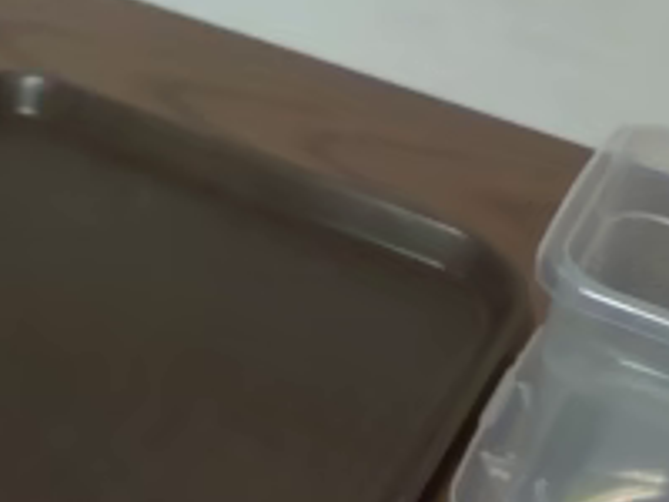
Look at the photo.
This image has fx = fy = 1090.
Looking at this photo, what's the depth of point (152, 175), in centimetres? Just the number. 49.9
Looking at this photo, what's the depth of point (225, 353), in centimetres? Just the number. 39.7
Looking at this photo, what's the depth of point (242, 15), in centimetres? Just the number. 66.5
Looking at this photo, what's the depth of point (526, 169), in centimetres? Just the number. 57.2
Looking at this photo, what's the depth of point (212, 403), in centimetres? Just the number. 37.4
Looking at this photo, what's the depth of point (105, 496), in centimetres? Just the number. 33.0
